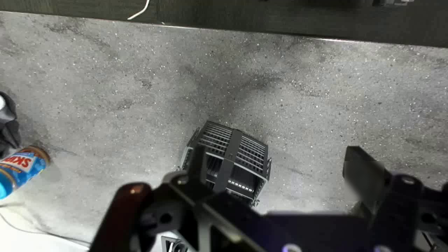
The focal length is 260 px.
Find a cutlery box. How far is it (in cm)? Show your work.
Position in the image: (246, 149)
Edge pixels: (188, 141), (268, 181)
Apparent size = sqrt((268 - 188)**2 + (181 - 141)**2) = 89 px
Real size ~ 15.4 cm
Distance from the camera = focal length * real size / apparent size = 260 * 15.4 / 89 = 45.0 cm
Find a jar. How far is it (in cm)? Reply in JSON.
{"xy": [25, 169], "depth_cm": 62.4}
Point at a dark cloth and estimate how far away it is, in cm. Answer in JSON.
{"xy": [8, 131], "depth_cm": 66.3}
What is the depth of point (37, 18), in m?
0.508
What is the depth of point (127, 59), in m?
0.511
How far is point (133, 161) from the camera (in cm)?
63.0
